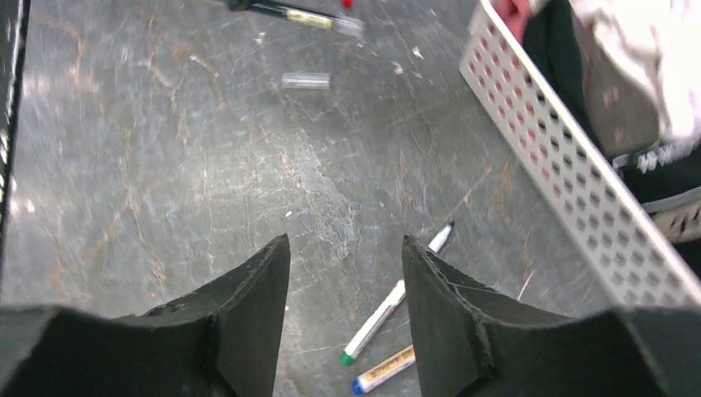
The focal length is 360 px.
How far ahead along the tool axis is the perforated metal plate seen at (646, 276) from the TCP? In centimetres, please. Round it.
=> 2 cm
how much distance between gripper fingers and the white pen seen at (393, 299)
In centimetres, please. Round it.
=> 13 cm
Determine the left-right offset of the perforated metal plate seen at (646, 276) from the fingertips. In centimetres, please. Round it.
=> 19 cm to the right
